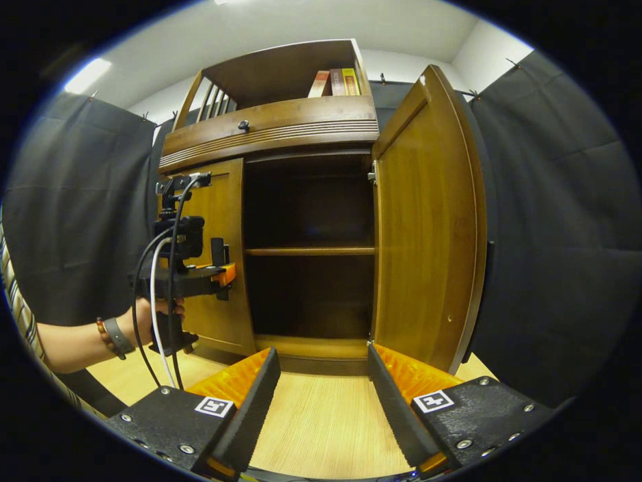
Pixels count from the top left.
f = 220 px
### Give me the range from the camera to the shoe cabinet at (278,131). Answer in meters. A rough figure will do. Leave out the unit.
0.39

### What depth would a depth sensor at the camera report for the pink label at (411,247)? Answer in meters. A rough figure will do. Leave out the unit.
Not in this picture

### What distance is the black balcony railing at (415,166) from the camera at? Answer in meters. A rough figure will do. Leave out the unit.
No black balcony railing in this image

